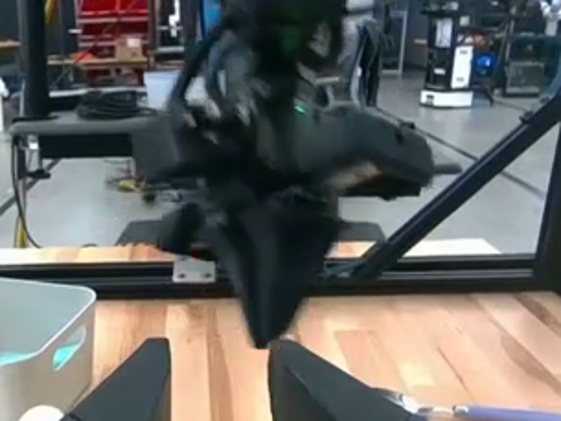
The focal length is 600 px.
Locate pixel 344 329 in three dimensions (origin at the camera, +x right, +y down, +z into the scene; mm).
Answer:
(63, 124, 630)

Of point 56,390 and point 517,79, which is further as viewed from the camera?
point 517,79

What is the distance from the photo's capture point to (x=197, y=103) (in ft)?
1.020

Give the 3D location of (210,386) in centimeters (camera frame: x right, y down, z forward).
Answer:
(-6.2, 15.7, 51.8)

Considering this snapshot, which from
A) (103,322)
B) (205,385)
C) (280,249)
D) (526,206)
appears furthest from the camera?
(526,206)

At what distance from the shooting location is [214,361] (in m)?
0.559

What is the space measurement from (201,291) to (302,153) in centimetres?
42.6

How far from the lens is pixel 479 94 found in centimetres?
561.7

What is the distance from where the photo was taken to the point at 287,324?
0.329 m

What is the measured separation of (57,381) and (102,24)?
4739 millimetres

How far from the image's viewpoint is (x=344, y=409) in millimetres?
77

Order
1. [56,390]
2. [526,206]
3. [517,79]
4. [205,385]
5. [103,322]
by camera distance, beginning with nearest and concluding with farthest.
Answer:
1. [56,390]
2. [205,385]
3. [103,322]
4. [526,206]
5. [517,79]

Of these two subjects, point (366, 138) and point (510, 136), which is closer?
point (366, 138)

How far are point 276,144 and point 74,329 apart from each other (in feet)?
0.868

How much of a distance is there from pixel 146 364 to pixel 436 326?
597 millimetres

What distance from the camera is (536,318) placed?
0.674 meters

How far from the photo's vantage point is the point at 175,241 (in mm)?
390

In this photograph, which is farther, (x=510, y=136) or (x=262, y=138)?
(x=510, y=136)

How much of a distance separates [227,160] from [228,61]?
0.054 metres

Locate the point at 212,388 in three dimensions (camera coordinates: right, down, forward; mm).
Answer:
(-60, 157, 515)

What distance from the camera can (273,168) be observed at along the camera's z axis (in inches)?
12.02

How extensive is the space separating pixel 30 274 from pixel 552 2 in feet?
17.959

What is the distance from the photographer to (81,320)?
0.477 meters
